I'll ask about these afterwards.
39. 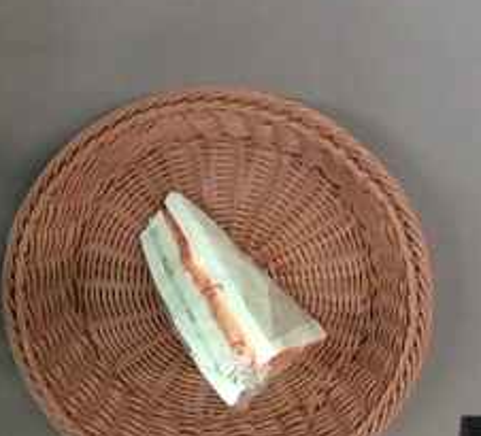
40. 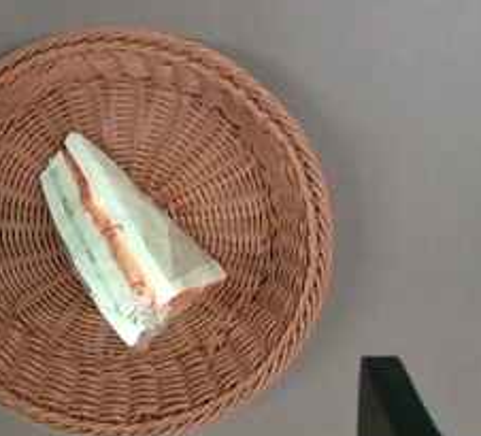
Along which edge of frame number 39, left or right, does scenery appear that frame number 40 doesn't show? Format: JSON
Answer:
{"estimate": "left"}
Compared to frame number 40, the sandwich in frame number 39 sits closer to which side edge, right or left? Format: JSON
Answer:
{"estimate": "right"}
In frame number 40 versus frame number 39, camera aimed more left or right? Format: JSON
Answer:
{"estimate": "right"}
